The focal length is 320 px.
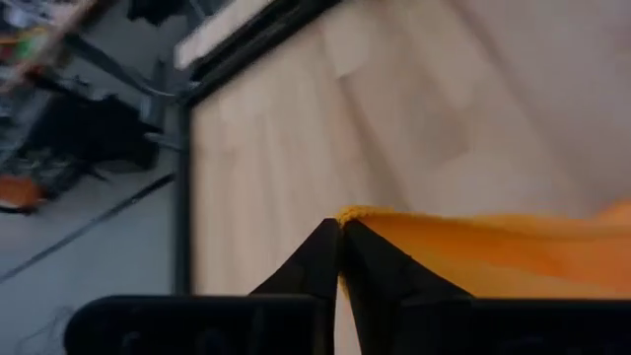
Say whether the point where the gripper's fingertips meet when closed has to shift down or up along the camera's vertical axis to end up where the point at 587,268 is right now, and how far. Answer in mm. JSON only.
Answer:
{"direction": "down", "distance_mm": 36}

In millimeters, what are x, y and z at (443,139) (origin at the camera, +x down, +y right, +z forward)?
(-36, 109, 278)

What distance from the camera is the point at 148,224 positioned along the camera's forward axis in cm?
189.9

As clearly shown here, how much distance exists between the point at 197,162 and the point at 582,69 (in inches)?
17.31

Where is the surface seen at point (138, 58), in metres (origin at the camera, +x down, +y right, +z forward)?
(-1.010, -1.492, 2.628)

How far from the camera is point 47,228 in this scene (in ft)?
8.607

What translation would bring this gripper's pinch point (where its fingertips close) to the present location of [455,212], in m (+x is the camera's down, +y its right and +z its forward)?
(0.007, 0.099, 0.143)

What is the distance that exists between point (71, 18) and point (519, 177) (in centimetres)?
192.3

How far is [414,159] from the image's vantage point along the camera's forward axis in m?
0.286

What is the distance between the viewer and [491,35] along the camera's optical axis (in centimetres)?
28.6

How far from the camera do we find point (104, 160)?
1.947m

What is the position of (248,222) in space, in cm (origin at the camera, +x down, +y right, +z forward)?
(4.9, -8.0, 36.8)

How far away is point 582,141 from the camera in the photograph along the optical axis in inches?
8.80

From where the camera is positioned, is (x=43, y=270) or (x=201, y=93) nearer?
(x=201, y=93)

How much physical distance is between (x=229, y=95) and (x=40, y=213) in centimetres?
331.7

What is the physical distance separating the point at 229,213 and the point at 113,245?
2060 mm

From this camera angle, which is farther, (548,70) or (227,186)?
(227,186)

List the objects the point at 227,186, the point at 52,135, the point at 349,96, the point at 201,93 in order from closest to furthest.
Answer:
the point at 349,96 → the point at 227,186 → the point at 201,93 → the point at 52,135

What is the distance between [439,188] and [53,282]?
9.642ft

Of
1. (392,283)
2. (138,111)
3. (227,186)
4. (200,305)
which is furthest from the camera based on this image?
(138,111)

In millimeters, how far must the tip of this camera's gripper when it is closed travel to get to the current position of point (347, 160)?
219

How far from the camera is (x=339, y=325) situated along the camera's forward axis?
27.2cm

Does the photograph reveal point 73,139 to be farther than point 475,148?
Yes

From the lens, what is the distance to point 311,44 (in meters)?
0.414

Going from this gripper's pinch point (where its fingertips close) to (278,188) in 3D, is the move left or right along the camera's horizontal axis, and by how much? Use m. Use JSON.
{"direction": "left", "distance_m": 0.055}

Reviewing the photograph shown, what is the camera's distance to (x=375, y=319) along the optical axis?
72 millimetres

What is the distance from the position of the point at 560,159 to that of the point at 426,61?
14.9 centimetres
